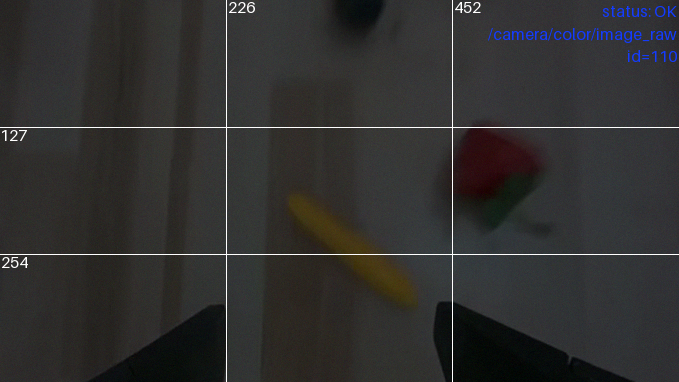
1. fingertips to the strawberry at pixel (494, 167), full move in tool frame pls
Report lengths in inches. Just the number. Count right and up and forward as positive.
+2.6, +1.0, +2.6
